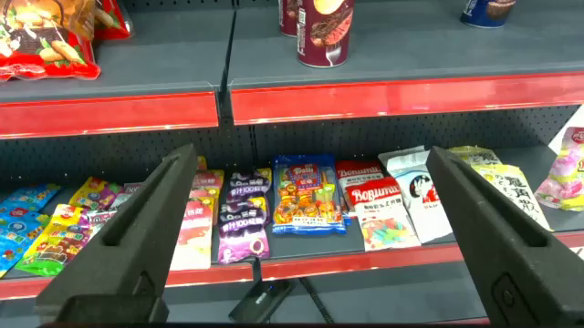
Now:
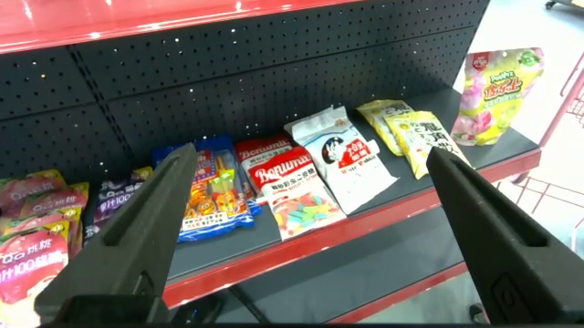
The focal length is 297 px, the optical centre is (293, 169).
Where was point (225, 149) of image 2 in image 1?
[329, 166]
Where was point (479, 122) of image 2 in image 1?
[567, 189]
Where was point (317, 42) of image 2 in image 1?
hidden
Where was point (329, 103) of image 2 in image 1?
[422, 142]
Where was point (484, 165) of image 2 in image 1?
[565, 229]
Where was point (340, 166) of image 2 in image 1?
[424, 201]
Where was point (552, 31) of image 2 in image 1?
out of view
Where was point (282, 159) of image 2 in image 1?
[375, 185]
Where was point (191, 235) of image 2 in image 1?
[296, 230]
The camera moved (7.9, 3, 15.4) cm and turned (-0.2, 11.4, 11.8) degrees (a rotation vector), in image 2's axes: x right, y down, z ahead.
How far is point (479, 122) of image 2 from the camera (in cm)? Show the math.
Match in image 1: (567, 189)
Lens distortion: small
Without the rotation = (567, 189) rotated by (0.2, -11.4, -11.8) degrees = (472, 142)
Shift in y = 142 - 122 = 20 px
Pixels from centre = 142 - 169 = -27 px
Depth = (focal length * move down - pixels from centre * move ahead) / shift = (297 * 3 - (-27) * 15.4) / 20 = (891 - (-415.8)) / 20 = 1306.8 / 20 = 65.3 cm
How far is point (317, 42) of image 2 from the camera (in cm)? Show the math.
Match in image 1: hidden, so can't triangulate
Estimated depth ~ 62.5 cm
